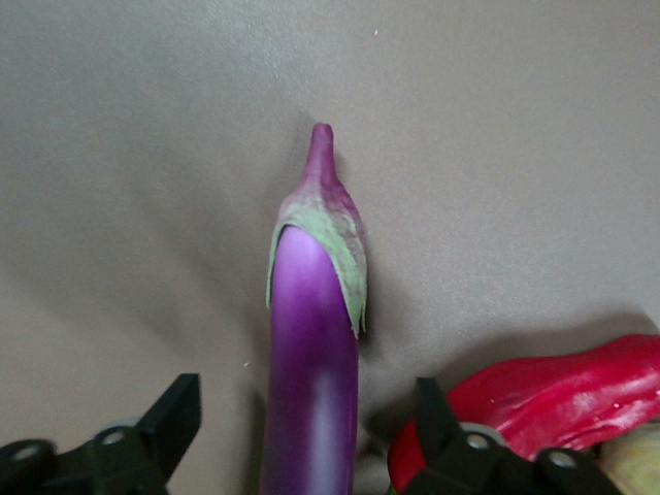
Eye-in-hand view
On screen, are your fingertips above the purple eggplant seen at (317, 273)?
No.

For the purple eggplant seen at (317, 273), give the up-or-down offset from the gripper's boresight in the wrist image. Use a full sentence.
On the wrist cam picture, the purple eggplant seen at (317, 273) is away from where the fingers aim, vertically, by 56 millimetres up.

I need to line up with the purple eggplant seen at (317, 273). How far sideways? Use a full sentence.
The off-center distance of the purple eggplant seen at (317, 273) from the gripper centerline is 5 millimetres to the right.

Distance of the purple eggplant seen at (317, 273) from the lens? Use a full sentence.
The distance from the camera to the purple eggplant seen at (317, 273) is 141 millimetres.

